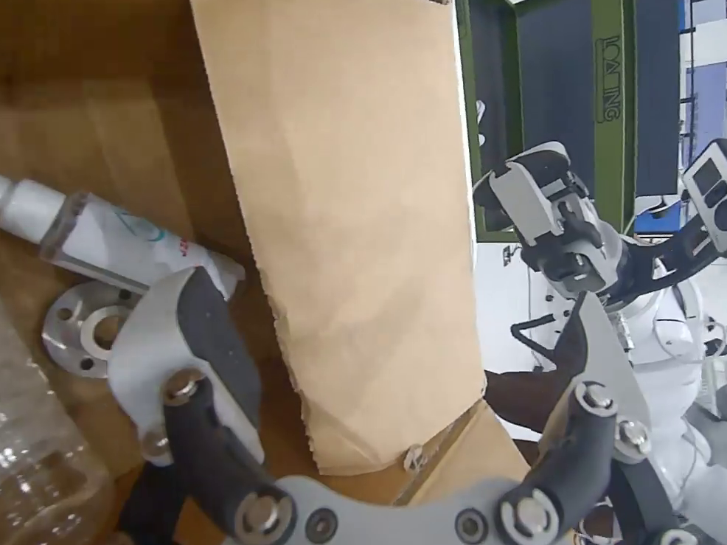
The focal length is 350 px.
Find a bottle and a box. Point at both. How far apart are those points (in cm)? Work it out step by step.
Bottle: at (79, 232), depth ~ 15.3 cm
Box: at (77, 80), depth ~ 16.9 cm
Difference in the image plane ~ 8.4 cm
Depth difference = 16.9 - 15.3 = 1.6 cm
Straight-line distance = sqrt(difference in the image plane**2 + depth difference**2) = sqrt(8.4**2 + 1.6**2) = 8.6 cm
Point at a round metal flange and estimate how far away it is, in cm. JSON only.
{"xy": [83, 321], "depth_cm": 17.2}
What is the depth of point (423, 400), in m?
0.20
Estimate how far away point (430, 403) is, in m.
0.20
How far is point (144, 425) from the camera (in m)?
0.08
